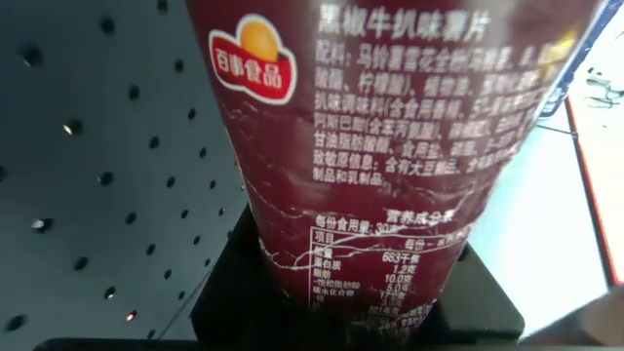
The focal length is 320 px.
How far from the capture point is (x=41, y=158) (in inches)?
3.72

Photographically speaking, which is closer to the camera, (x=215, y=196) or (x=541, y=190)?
(x=215, y=196)

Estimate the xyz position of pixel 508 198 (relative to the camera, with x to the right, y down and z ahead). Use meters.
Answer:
(0.227, 0.020, 0.375)

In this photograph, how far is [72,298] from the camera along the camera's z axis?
11.9 cm

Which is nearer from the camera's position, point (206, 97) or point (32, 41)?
point (32, 41)

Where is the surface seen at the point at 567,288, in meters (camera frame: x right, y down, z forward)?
(0.229, 0.097, 0.290)

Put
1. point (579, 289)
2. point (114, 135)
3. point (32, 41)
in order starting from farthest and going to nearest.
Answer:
point (579, 289), point (114, 135), point (32, 41)

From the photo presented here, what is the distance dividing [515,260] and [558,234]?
0.242ft

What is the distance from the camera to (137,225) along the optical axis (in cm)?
13.9

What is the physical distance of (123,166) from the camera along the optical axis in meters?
0.123

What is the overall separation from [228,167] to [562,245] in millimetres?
342

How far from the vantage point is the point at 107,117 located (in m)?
0.110

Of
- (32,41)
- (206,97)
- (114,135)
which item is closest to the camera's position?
(32,41)

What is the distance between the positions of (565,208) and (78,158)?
0.458 metres

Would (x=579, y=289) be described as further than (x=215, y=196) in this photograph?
Yes

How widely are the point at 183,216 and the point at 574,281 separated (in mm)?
342

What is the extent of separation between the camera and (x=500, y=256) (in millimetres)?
312

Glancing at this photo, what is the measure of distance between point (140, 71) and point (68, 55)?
0.085ft

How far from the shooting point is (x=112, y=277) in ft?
0.439

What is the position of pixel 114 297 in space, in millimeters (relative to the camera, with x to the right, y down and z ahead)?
(-87, 51, 138)

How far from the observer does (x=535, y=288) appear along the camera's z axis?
0.288 metres

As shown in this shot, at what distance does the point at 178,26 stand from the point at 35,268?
3.94 inches

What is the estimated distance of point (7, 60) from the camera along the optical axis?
0.081m
